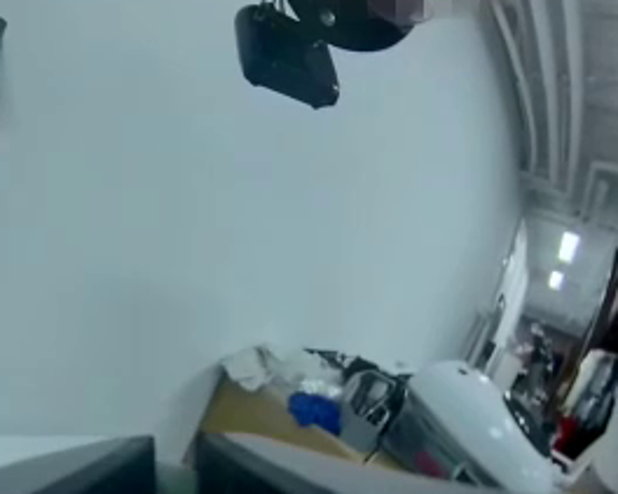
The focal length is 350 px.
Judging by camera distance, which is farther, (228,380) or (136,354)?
(228,380)

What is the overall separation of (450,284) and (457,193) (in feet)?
1.939

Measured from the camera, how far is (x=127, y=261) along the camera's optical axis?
594 millimetres

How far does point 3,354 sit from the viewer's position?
43.4 cm

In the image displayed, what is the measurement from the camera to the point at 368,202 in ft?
3.974

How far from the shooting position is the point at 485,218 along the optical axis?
8.612ft

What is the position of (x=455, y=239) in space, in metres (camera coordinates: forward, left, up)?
(2.104, -0.833, 0.043)

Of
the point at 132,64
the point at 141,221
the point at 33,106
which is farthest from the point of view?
the point at 141,221

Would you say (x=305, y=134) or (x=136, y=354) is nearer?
(x=136, y=354)

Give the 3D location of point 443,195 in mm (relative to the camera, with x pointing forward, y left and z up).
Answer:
(1768, -646, 242)

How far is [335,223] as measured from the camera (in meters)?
1.091

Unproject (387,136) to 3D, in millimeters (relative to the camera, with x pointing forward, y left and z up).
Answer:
(1217, -270, 361)

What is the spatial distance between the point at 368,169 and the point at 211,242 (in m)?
0.624

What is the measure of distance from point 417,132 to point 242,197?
907mm

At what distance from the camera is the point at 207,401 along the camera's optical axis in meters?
0.874

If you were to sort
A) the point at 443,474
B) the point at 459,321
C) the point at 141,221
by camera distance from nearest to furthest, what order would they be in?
the point at 141,221
the point at 443,474
the point at 459,321

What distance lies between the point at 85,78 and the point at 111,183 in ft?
0.611

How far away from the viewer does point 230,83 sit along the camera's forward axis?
2.244 feet

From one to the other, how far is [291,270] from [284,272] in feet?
0.093

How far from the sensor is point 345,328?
1.331 meters

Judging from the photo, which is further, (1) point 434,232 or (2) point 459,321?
(2) point 459,321

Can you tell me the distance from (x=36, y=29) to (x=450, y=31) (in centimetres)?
169.7

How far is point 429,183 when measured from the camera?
1.594m
